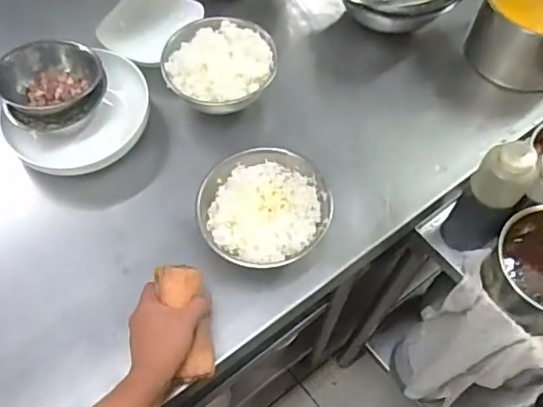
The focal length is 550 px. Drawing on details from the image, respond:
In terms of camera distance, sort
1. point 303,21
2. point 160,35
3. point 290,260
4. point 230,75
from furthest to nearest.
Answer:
point 303,21
point 160,35
point 230,75
point 290,260

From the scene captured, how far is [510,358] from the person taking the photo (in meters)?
0.79

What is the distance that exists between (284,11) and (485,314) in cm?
61.2

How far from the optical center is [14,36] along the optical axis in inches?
39.74

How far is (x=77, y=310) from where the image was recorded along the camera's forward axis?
70.5cm

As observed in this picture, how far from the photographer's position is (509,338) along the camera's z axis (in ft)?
2.54

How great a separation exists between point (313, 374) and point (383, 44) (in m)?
0.93

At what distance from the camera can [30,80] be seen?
0.82 metres

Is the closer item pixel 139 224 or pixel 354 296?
pixel 139 224

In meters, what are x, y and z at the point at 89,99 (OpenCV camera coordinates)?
(-0.273, -0.155, 0.818)

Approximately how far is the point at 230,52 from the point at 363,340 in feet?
2.55

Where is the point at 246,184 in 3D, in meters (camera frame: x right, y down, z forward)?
(-0.035, -0.025, 0.749)

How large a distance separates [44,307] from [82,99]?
315 millimetres

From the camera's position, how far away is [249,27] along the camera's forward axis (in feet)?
2.82

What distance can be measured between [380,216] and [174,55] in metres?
0.39

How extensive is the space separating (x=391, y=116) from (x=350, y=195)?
0.552ft

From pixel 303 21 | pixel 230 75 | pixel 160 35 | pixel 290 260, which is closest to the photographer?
pixel 290 260

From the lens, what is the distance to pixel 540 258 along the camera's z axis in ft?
2.80

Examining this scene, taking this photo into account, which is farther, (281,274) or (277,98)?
(277,98)

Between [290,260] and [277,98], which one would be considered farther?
[277,98]

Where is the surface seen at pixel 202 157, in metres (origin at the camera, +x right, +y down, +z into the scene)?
(-0.108, -0.070, 0.852)

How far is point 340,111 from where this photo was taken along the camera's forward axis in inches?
34.87

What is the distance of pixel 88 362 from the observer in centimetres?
67.3
